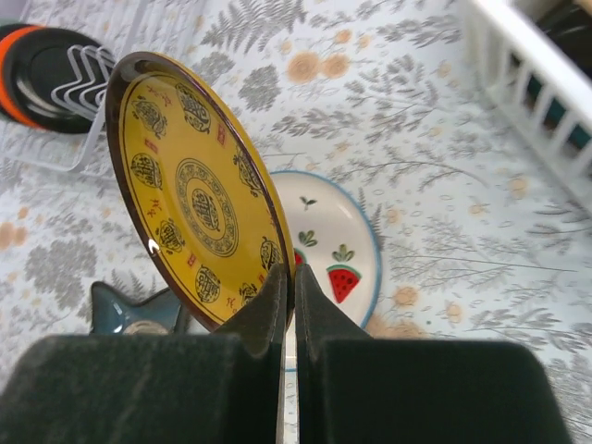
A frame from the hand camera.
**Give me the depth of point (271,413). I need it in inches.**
2.4 inches

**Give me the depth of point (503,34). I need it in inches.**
8.3 inches

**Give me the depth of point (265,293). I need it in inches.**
4.2 inches

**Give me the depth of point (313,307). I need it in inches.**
3.8 inches

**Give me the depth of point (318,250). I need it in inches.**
14.8 inches

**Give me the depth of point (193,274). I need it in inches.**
8.9 inches

